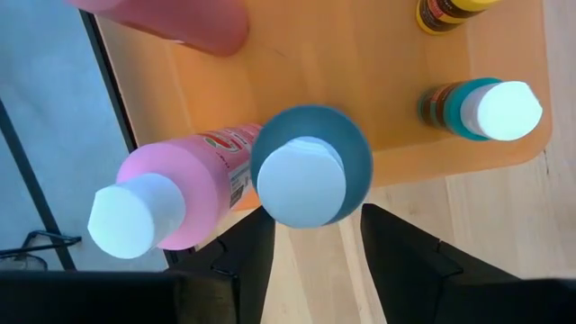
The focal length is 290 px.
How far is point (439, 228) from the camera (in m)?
0.248
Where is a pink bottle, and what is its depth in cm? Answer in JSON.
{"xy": [171, 202], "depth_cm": 11.1}
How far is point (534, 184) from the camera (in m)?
0.229
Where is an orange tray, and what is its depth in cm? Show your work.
Position in the image: (378, 135)
Edge pixels: (123, 93), (550, 93)
Span in pixels = 550 - 123 = 427 px
Actual span ≈ 35.0 cm
Depth = focal length * actual span / span in pixels = 290 * 35.0 / 427 = 23.8 cm
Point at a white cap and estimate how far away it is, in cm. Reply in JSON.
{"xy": [309, 178], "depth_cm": 8.6}
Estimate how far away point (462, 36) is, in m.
0.215
